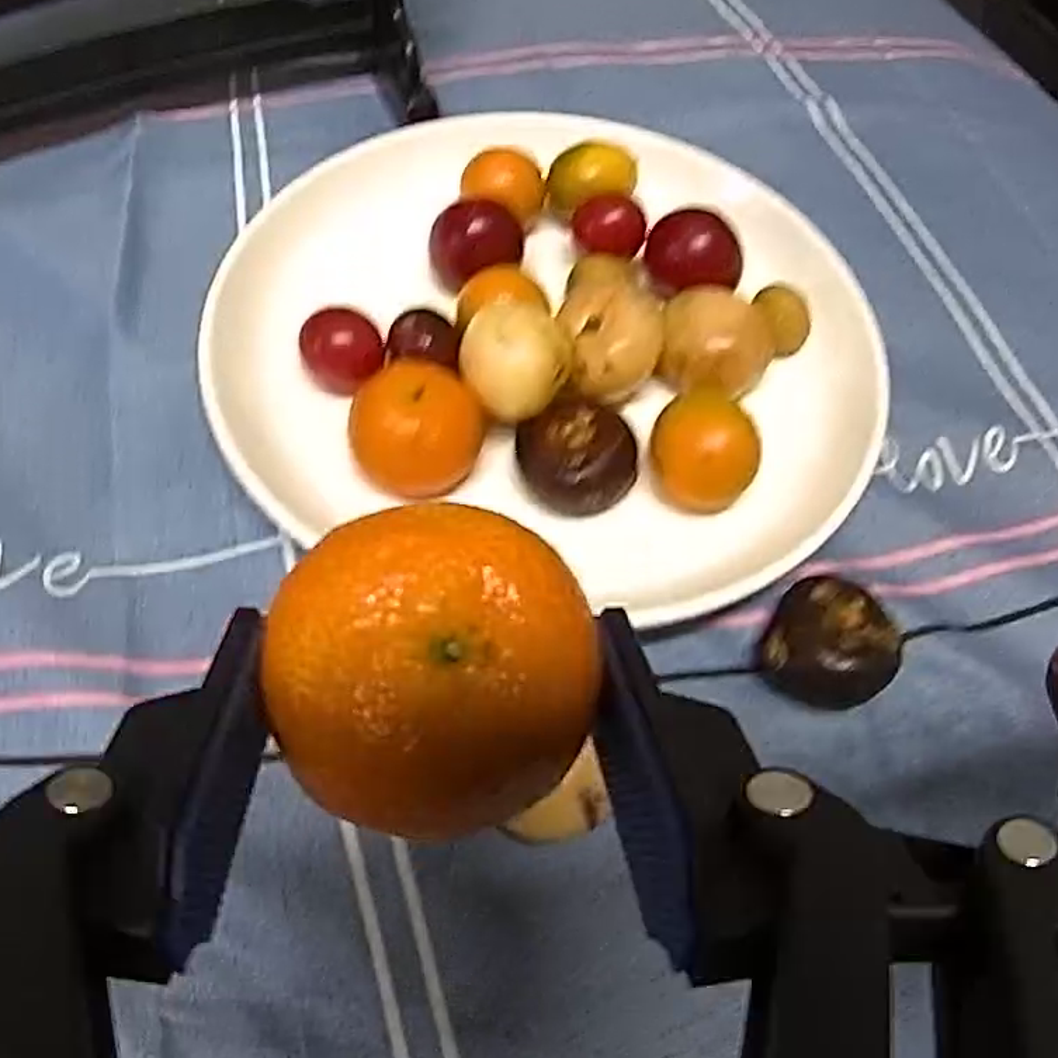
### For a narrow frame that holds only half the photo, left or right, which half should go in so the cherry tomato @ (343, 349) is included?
Left

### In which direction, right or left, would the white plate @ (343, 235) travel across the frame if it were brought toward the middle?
Right

